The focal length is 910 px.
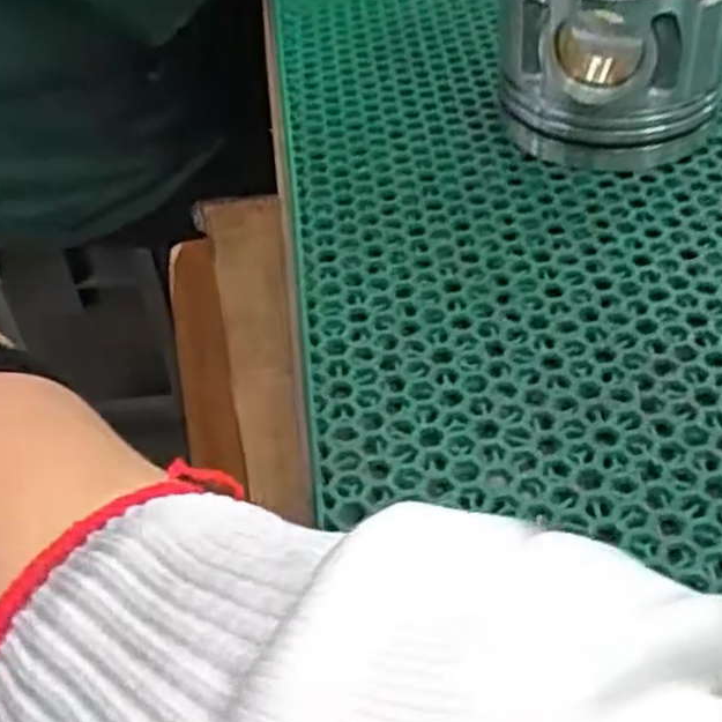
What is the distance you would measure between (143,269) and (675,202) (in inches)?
26.54

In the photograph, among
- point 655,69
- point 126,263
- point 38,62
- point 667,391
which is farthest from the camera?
point 126,263

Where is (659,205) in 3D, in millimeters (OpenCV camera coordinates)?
(138, -72, 418)

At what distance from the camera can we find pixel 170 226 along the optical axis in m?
0.950

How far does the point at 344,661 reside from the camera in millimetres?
121

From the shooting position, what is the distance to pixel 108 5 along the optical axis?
0.705 metres

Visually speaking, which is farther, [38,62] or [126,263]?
[126,263]

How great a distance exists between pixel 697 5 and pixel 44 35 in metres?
0.533

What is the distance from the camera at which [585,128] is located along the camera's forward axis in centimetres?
43.1

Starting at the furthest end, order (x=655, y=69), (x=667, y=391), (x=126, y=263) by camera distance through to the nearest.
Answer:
(x=126, y=263)
(x=655, y=69)
(x=667, y=391)

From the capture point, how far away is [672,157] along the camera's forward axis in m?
0.435

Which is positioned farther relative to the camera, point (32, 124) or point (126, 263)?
point (126, 263)

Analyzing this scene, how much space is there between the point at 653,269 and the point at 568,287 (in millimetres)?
38

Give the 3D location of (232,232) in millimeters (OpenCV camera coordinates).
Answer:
(-120, -121, 892)

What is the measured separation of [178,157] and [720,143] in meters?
0.561

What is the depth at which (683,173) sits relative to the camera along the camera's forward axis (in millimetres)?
431

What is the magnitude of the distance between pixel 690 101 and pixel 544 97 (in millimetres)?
68

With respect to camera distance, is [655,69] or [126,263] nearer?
[655,69]

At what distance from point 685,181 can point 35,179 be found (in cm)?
64.4

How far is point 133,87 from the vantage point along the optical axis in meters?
0.795

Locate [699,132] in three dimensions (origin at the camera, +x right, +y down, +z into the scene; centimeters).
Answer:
(16.5, -11.1, 44.0)

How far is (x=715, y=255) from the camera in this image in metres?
0.389

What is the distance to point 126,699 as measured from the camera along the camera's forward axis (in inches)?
5.21
